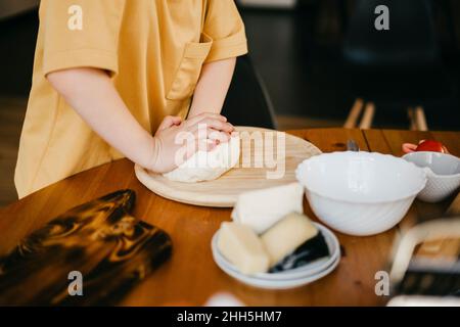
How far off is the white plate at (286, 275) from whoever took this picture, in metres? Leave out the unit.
1.311

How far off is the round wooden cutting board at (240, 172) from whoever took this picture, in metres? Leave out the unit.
1.681

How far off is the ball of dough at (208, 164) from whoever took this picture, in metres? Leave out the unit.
1.619

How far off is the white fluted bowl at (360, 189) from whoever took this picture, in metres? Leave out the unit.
1.533

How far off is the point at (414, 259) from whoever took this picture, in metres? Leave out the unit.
1.395

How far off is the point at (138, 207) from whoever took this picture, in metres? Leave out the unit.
1.555

